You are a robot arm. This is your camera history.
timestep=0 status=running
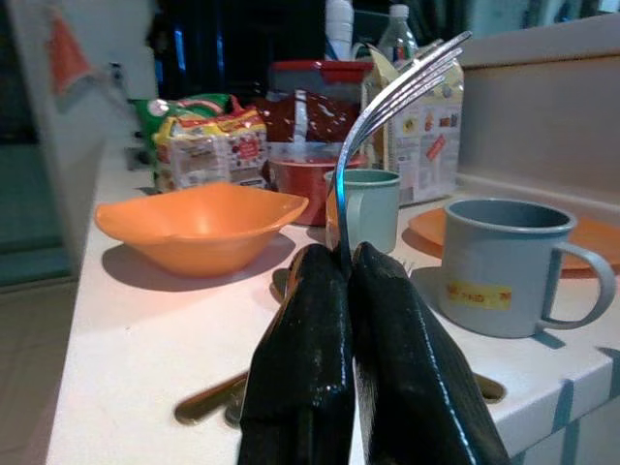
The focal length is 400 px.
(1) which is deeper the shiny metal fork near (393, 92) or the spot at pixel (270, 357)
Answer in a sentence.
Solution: In terms of distance to the camera, between the shiny metal fork near (393, 92) and the spot at pixel (270, 357) the larger belongs to the shiny metal fork near (393, 92).
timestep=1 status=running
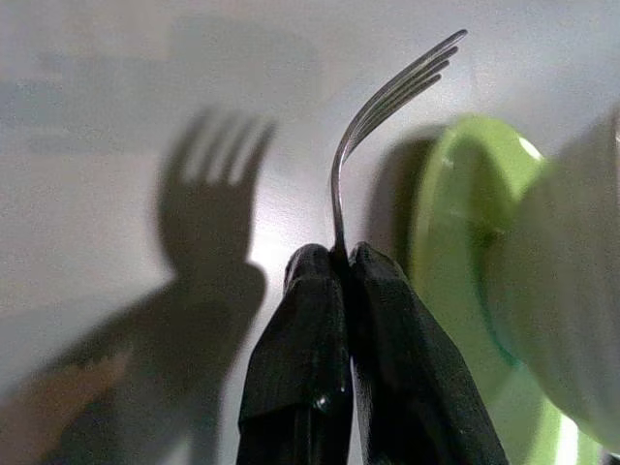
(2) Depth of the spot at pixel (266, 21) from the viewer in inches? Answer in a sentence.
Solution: The spot at pixel (266, 21) has a depth from the camera of 5.0 in.
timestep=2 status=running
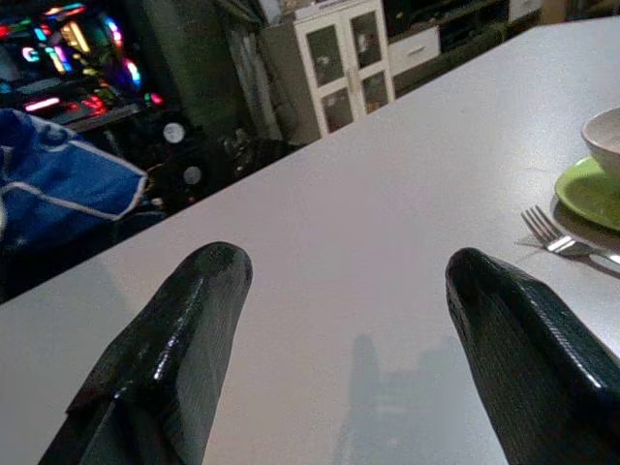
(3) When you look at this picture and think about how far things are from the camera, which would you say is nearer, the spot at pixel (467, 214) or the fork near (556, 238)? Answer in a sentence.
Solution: Between the fork near (556, 238) and the spot at pixel (467, 214), the nearer to the camera turns out to be the fork near (556, 238).
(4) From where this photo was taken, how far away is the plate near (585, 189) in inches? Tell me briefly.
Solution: The plate near (585, 189) is at a depth of 14.6 in.
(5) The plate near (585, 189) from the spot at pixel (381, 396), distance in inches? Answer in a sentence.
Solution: The plate near (585, 189) and the spot at pixel (381, 396) are 11.2 in apart.
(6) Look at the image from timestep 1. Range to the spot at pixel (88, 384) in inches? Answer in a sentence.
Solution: The distance from the camera to the spot at pixel (88, 384) comes out to 3.3 in.
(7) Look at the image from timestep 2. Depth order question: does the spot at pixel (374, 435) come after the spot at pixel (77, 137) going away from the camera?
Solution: Nope
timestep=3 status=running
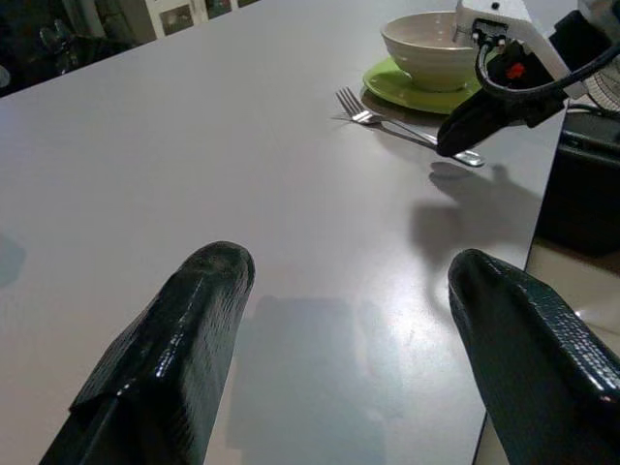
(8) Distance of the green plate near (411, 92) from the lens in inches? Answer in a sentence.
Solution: The green plate near (411, 92) lies at roughly 17.7 in from the camera.
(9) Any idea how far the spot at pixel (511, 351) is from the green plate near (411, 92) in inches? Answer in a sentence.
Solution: The direct distance between the spot at pixel (511, 351) and the green plate near (411, 92) works out to 16.7 in.
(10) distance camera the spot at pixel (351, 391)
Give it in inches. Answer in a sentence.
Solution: The spot at pixel (351, 391) appears at a camera distance of 7.7 in.
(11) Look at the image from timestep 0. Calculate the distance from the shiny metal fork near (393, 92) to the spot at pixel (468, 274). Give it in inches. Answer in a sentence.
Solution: A string stretched from the shiny metal fork near (393, 92) to the spot at pixel (468, 274) would measure 7.6 in.
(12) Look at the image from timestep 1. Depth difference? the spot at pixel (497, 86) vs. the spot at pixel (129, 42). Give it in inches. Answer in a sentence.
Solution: Depth-wise, the spot at pixel (497, 86) exceeds the spot at pixel (129, 42) by 5.4 in.
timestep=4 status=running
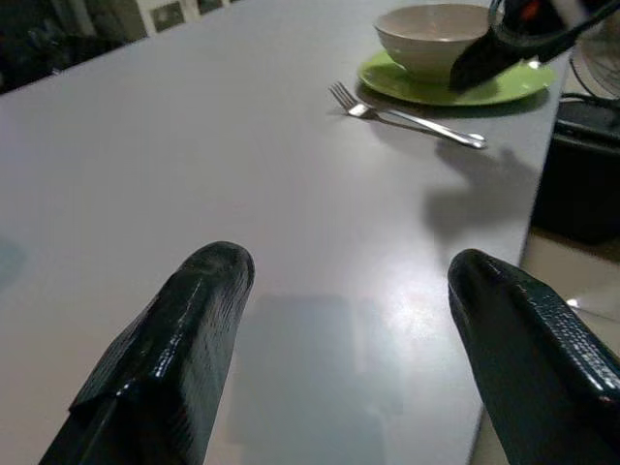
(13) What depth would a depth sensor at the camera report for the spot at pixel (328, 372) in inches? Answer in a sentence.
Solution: Measured from the camera, the spot at pixel (328, 372) is 8.0 in away.
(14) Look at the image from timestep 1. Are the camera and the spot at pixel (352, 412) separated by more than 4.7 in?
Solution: Nope
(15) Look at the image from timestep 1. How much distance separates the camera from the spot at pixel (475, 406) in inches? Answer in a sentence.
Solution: The distance from the camera to the spot at pixel (475, 406) is 2.4 in.
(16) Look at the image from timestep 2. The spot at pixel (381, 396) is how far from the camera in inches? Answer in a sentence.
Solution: The distance from the camera to the spot at pixel (381, 396) comes out to 10.0 in.
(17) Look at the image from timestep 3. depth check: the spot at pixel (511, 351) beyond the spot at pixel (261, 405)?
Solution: Nope
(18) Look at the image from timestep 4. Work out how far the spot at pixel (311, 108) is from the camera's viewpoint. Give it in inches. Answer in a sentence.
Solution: Measured from the camera, the spot at pixel (311, 108) is 16.7 in away.
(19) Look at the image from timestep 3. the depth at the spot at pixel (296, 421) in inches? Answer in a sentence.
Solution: Seen from the camera, the spot at pixel (296, 421) lies at a depth of 7.3 in.
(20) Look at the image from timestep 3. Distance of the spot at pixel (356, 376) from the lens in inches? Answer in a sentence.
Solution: Measured from the camera, the spot at pixel (356, 376) is 8.0 in away.
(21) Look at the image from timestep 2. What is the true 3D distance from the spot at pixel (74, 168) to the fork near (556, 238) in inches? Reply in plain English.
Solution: Straight-line distance, the spot at pixel (74, 168) to the fork near (556, 238): 27.2 in.
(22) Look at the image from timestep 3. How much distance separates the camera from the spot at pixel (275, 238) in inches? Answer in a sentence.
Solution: The distance between the lens and the spot at pixel (275, 238) is 11.1 in.
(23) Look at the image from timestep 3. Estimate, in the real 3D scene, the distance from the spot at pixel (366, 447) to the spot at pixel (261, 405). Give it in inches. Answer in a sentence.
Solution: The Euclidean distance from the spot at pixel (366, 447) to the spot at pixel (261, 405) measures 2.1 in.
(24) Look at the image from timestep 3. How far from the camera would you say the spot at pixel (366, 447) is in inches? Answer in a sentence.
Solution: From the lens, the spot at pixel (366, 447) is about 7.0 in away.
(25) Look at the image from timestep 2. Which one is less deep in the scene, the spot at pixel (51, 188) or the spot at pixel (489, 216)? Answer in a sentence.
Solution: Of the spot at pixel (51, 188) and the spot at pixel (489, 216), the shallower in depth is the spot at pixel (489, 216).
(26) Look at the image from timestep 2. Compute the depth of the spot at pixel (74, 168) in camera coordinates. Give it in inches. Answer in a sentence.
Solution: The spot at pixel (74, 168) appears at a camera distance of 25.6 in.
